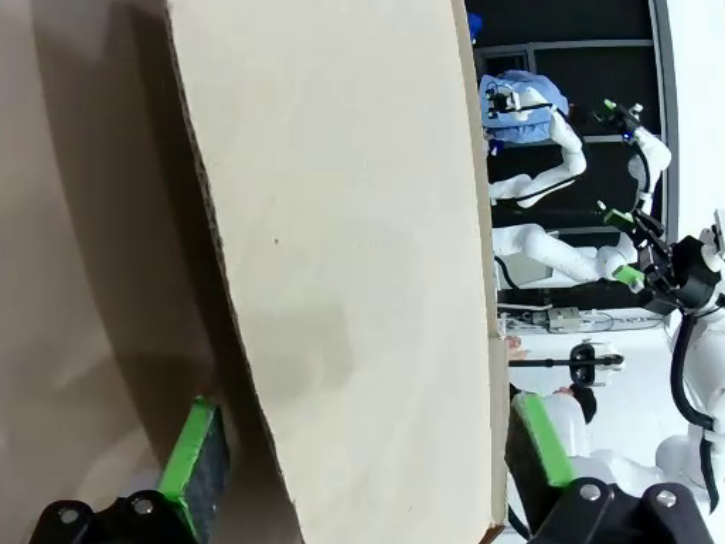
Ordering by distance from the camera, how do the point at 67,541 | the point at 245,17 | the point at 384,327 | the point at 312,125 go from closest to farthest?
1. the point at 67,541
2. the point at 245,17
3. the point at 312,125
4. the point at 384,327

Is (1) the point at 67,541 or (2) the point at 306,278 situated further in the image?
(2) the point at 306,278

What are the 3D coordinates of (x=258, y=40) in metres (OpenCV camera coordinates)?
(-0.025, -0.057, 0.116)

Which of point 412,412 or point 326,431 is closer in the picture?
point 326,431

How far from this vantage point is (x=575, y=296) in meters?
4.99

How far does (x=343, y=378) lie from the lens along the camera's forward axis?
6.07 inches

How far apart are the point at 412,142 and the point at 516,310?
5075mm

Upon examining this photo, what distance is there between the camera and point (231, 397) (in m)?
0.21

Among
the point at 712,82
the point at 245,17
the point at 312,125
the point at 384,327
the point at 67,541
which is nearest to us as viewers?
the point at 67,541

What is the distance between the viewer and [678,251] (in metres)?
0.61

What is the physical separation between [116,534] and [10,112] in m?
0.11

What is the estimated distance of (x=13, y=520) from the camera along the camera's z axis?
9.8 cm

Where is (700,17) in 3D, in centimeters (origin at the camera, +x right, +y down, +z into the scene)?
(294.9, -218.7, 336.9)

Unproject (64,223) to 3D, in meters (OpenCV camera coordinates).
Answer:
(-0.083, -0.014, 0.126)

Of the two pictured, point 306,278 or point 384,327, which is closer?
point 306,278

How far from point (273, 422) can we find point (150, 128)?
0.351 ft

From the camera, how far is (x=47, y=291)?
0.393 feet

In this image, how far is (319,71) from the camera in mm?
133

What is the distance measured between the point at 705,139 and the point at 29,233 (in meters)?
5.01

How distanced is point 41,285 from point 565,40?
4704 millimetres

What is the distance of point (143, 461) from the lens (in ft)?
0.49

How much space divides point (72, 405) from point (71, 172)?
6.6cm

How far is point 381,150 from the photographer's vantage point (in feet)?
0.52
